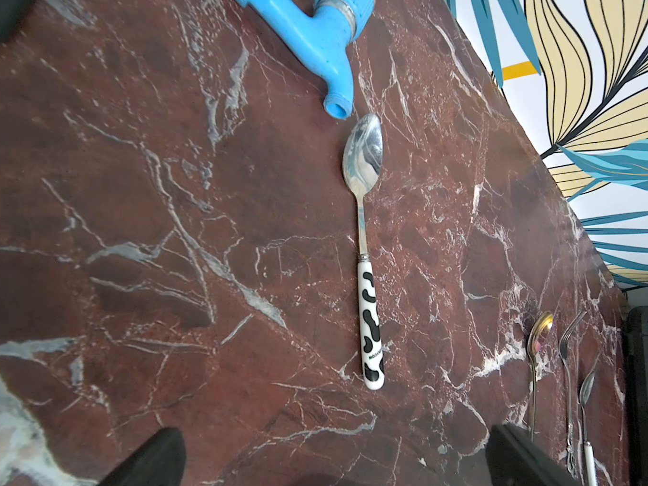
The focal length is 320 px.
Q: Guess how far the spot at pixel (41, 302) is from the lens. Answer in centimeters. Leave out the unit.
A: 13.5
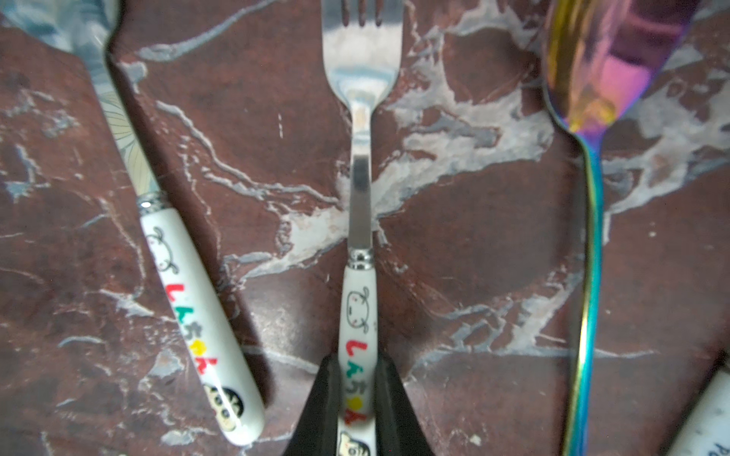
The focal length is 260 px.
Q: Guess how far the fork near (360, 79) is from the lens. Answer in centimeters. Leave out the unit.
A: 7.7
